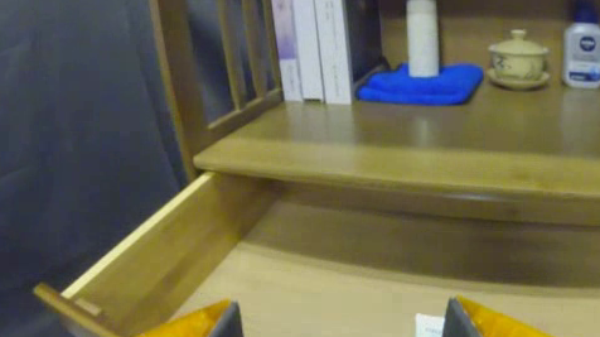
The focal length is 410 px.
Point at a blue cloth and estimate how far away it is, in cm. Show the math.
Location: (388, 88)
Opposite edges: (363, 85), (478, 85)
Apparent size = 478 - 363 = 115 px
True size ≈ 14.4 cm
Distance from the camera = focal length · true size / apparent size = 410 · 14.4 / 115 = 51.3 cm
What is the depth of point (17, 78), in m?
0.774
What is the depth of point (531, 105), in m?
0.444
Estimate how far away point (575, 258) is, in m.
0.337
